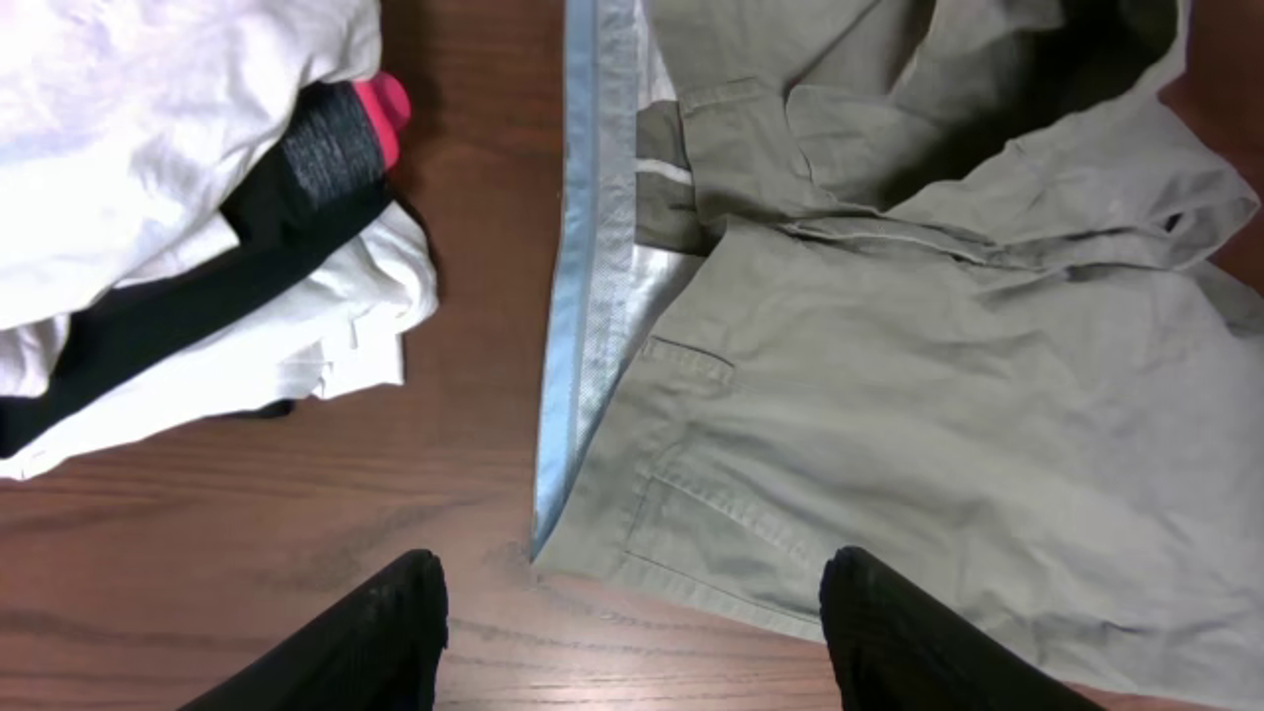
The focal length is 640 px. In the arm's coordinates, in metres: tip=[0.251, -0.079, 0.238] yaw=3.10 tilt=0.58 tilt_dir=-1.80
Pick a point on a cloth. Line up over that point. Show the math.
Cloth: pixel (941, 384)
Going straight down, the gripper lands at: (576, 472)
Gap right in the image ≈ 0.210 m
Gap up in the image ≈ 0.050 m
Image right, in the arm's axes = (cos(yaw), sin(yaw)) = (cos(3.10), sin(3.10)) = (-0.999, 0.042)
Image up, in the arm's axes = (-sin(yaw), cos(yaw)) = (-0.042, -0.999)
Move = gap right × image right + gap up × image up = 0.210 × (-0.999, 0.042) + 0.050 × (-0.042, -0.999) = (-0.212, -0.041) m
Target = tip + move = (0.251, -0.079) + (-0.212, -0.041) = (0.039, -0.120) m
Distance to move = √((-0.212)² + (-0.041)²) = 0.216 m
Lined up before the move (within 0.02 m)? 0.216 ≥ 0.02, so no
